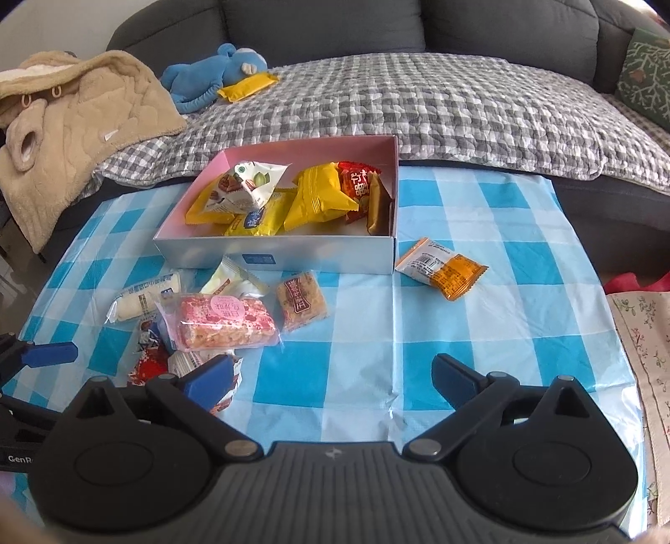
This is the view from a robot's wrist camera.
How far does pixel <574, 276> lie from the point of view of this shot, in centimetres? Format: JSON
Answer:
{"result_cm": 24.5}
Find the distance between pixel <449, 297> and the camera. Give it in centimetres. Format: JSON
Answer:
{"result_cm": 24.0}
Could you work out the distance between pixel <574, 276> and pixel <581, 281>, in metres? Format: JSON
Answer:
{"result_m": 0.009}
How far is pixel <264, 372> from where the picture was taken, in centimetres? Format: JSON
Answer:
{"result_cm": 23.5}
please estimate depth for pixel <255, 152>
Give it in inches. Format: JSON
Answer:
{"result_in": 16.1}
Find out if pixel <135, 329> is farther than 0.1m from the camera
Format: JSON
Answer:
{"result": true}
